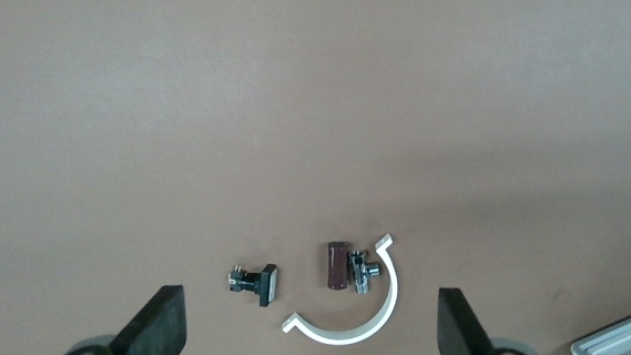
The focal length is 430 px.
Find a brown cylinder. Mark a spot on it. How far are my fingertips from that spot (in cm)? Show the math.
Where the fingertips would meet: at (311, 311), depth ≈ 16.4 cm
Brown cylinder: at (336, 249), depth ≈ 58.8 cm
Ahead = object depth − fingertip depth = 58.8 − 16.4 = 42.4 cm
Right of the fingertips ≈ 0.8 cm
Down from the fingertips ≈ 7.4 cm
Total distance = √(ahead² + right² + down²) = √(42.4² + 0.8² + 7.4²) = 43.0 cm
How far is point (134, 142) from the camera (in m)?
0.587
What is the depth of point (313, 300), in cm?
61.7
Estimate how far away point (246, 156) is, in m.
0.596
